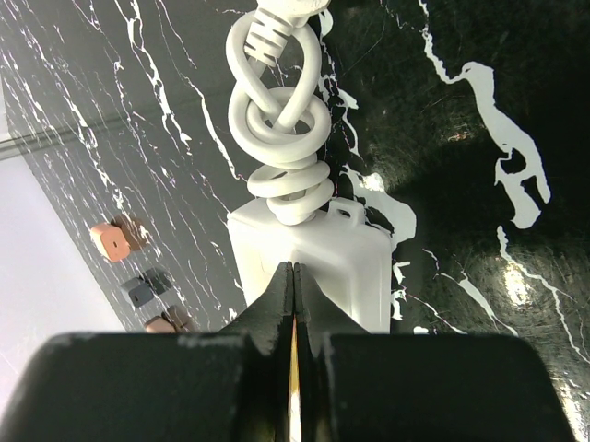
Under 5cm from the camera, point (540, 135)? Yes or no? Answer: No
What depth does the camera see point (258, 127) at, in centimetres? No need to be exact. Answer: The camera is 13cm from point (258, 127).
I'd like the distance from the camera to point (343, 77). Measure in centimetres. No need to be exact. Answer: 13cm from the camera.
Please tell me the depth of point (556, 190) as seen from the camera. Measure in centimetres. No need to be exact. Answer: Roughly 10cm.
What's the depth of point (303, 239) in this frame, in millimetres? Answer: I'd say 144mm.
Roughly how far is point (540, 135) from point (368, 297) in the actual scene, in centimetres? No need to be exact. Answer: I'd say 8cm.
